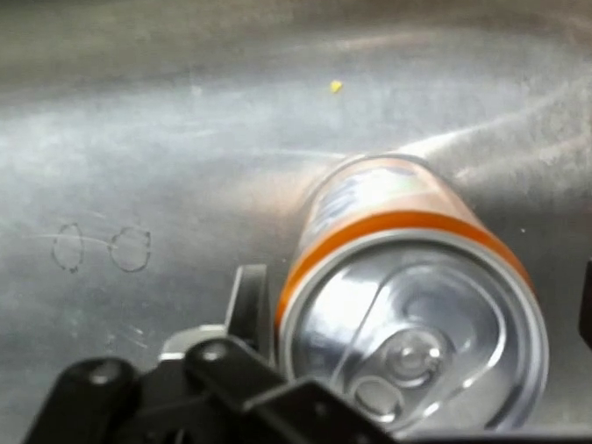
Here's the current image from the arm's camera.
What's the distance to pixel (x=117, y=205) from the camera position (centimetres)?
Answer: 22.0 centimetres
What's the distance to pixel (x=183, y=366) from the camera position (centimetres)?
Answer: 11.8 centimetres
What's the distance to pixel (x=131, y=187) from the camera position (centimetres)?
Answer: 21.8 centimetres
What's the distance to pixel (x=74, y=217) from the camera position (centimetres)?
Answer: 22.1 centimetres
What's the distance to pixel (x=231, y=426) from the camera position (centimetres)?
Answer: 10.5 centimetres
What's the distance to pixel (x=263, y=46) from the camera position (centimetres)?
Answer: 20.7 centimetres
